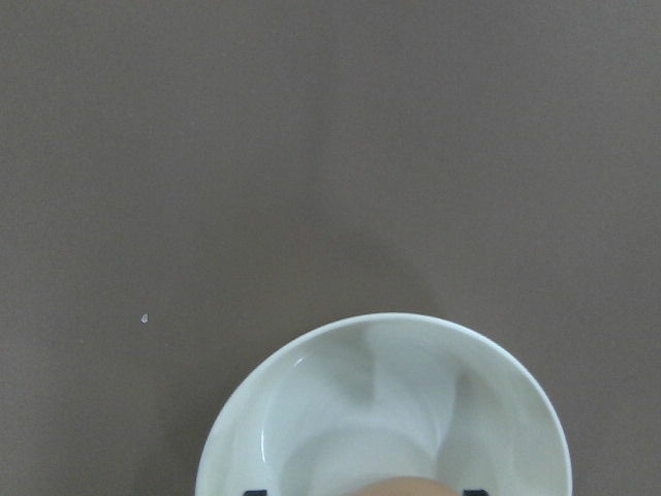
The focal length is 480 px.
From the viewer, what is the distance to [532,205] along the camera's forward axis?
195mm

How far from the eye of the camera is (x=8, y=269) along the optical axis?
182mm

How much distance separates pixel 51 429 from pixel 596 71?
0.26m

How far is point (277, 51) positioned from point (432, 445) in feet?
0.54

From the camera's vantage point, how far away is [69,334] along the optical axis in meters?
0.18

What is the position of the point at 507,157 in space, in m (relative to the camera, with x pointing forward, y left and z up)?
(0.194, -0.071, 0.038)

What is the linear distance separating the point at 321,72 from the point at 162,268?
3.84 inches

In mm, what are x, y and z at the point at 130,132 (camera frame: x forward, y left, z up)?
(183, 76, 45)

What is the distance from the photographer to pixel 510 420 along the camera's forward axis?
189mm

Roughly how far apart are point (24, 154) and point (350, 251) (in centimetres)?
12.9

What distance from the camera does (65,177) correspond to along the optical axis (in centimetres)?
18.2

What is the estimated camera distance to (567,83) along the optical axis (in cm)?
19.4

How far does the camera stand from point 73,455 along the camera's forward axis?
187mm

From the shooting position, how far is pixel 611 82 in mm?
195

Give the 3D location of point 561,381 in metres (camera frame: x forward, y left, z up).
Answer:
(0.200, -0.096, -0.055)

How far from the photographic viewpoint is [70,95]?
180 millimetres

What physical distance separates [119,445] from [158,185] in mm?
103
